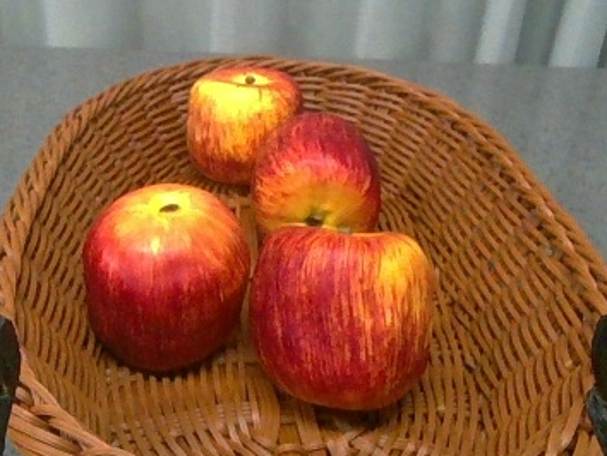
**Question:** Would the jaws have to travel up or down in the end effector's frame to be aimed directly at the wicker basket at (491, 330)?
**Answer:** down

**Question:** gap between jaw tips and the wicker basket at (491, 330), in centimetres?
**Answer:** approx. 21.8 centimetres

